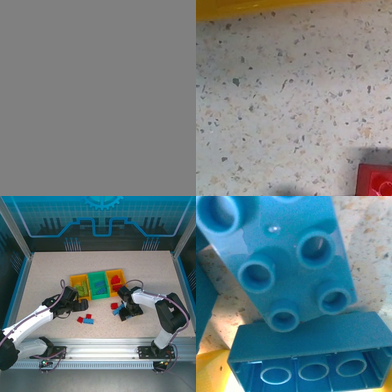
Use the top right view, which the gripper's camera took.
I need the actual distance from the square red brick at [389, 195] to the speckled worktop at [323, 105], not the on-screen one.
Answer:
Roughly 5.9 cm.
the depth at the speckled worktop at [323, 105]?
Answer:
Roughly 20.4 cm.
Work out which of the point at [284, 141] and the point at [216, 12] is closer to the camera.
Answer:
The point at [216, 12].
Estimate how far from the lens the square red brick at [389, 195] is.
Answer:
Roughly 18.8 cm.
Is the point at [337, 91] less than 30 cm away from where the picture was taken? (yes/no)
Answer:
Yes.
